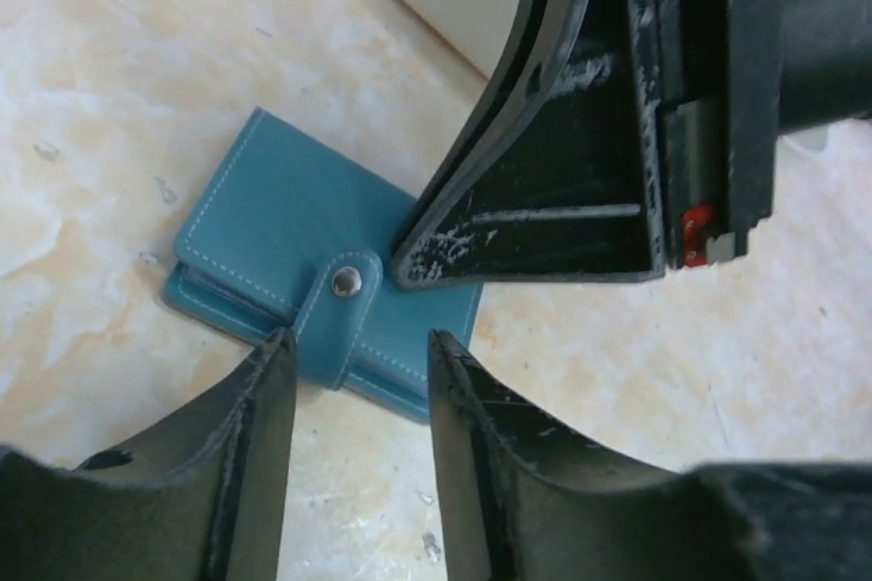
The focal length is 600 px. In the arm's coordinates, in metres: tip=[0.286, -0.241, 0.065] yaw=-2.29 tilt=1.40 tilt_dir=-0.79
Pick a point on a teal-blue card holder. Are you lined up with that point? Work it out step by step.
Teal-blue card holder: pixel (290, 225)
Where the gripper would land if it went straight down: (311, 385)
Gap right in the image ≈ -0.011 m
Gap up in the image ≈ 0.052 m
Image right, in the arm's axes = (cos(yaw), sin(yaw)) = (cos(-2.29), sin(-2.29)) = (-0.659, -0.752)
Image up, in the arm's axes = (-sin(yaw), cos(yaw)) = (0.752, -0.659)
Move = gap right × image right + gap up × image up = -0.011 × (-0.659, -0.752) + 0.052 × (0.752, -0.659) = (0.046, -0.026) m
Goal = tip + move = (0.286, -0.241) + (0.046, -0.026) = (0.332, -0.267) m
Distance to move = √(0.046² + (-0.026)²) = 0.053 m
Lined up (within 0.02 m)? 0.053 ≥ 0.02, so no
